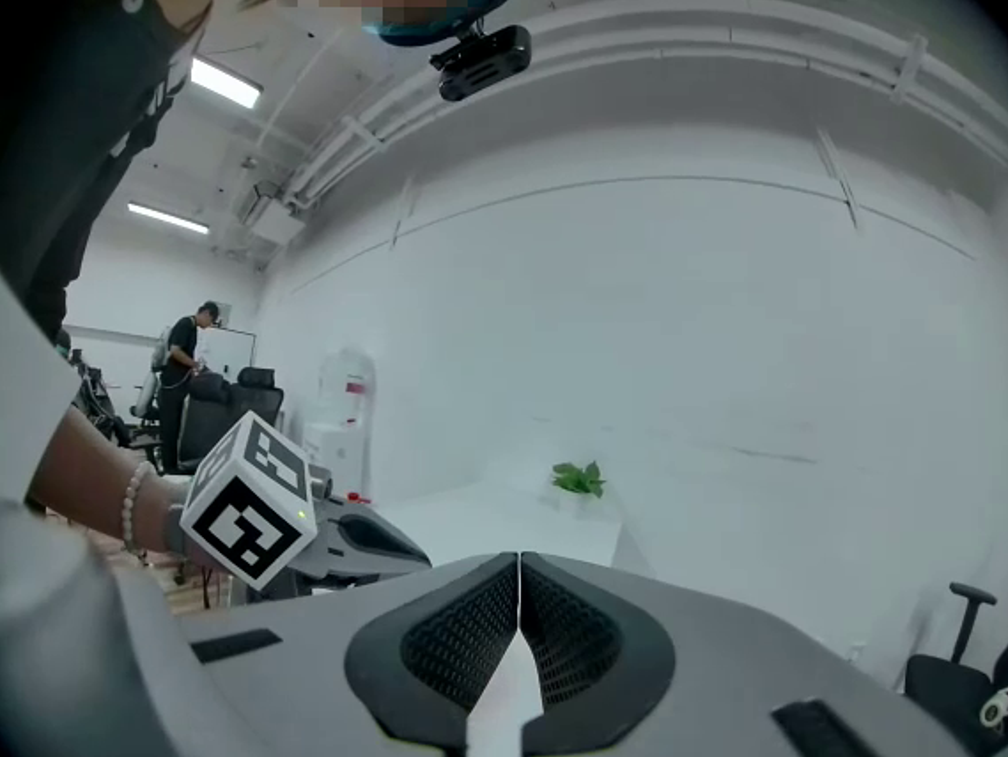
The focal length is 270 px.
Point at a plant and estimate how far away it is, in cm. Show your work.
Pixel: (576, 479)
Edges: (553, 480), (603, 480)
Span in the image = 603 − 553 = 50 px
Real span ≈ 16.2 cm
Distance from the camera = focal length × real span ÷ span in the image = 270 × 16.2 ÷ 50 = 87.5 cm
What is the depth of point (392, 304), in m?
1.421
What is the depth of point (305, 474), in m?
0.162
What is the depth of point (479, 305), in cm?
115.5
